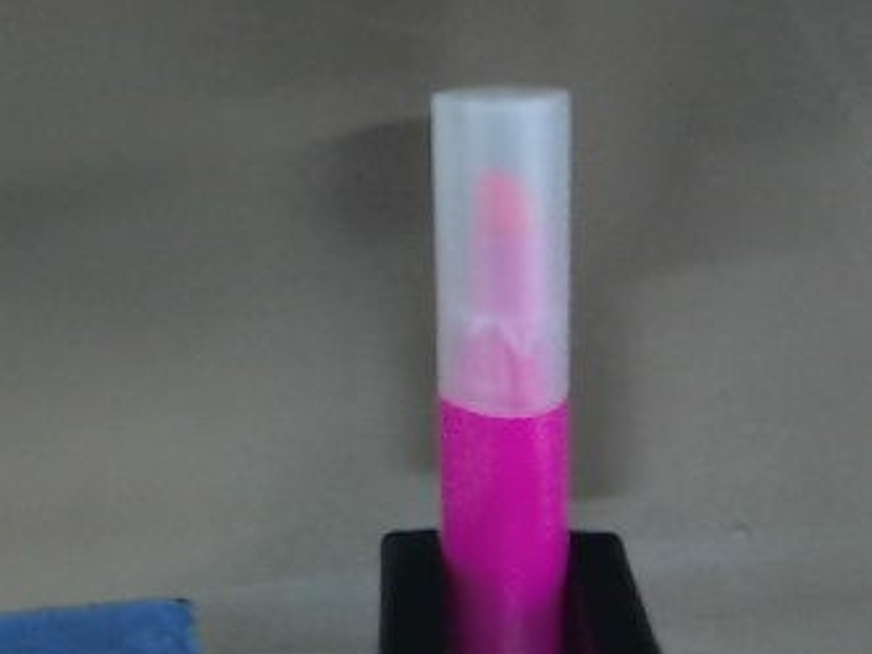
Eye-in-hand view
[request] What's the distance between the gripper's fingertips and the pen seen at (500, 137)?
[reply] roughly 6.5 cm
